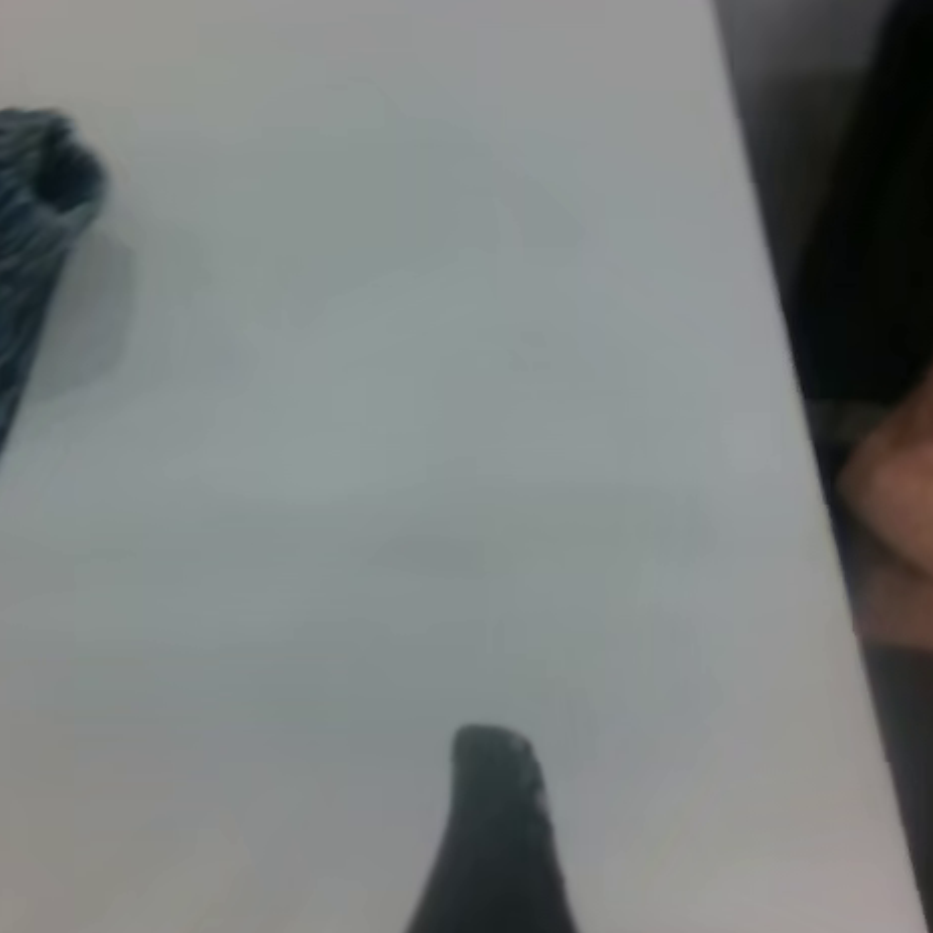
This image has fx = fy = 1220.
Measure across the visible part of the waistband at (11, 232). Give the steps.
True span ≈ 12.6 cm
Endpoints: (11, 109), (11, 423)
Span in pixels = 423 - 109 = 314 px
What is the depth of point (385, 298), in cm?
50.7
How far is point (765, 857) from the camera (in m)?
0.39
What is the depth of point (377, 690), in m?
0.42
